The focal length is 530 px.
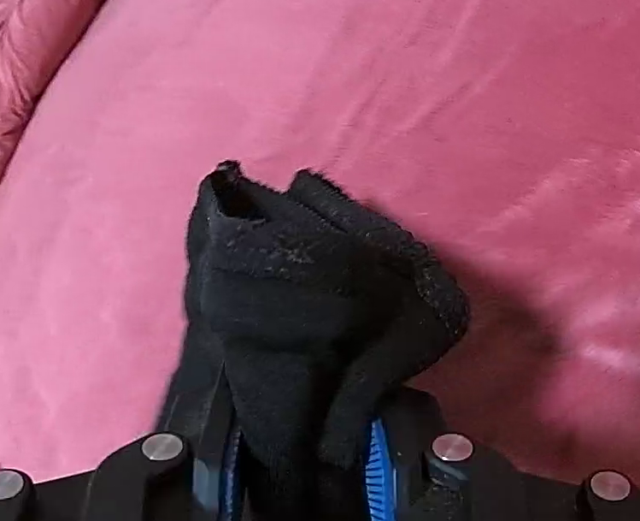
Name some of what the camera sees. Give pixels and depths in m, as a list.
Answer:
- bed (521, 38): 0.200 m
- pants (316, 287): 0.093 m

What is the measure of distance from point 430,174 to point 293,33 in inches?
6.76

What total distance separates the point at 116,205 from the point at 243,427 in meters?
0.366

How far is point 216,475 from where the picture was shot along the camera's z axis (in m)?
0.077

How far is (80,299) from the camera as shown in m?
0.397

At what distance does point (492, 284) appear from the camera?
176mm

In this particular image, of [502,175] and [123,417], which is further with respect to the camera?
[123,417]

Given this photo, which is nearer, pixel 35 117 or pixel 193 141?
pixel 193 141

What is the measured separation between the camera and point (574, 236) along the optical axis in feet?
0.527

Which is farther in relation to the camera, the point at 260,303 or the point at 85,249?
the point at 85,249

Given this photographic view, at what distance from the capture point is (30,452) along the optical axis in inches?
14.57

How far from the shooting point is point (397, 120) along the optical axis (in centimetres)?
23.5

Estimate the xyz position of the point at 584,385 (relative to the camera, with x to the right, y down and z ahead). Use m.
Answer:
(0.080, 0.039, 0.143)

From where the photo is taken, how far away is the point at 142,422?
0.279m

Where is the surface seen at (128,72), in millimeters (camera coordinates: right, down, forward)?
(-223, -215, 554)

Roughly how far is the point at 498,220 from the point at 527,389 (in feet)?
0.205

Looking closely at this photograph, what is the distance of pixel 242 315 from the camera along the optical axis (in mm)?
92

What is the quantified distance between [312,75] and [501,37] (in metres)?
0.120
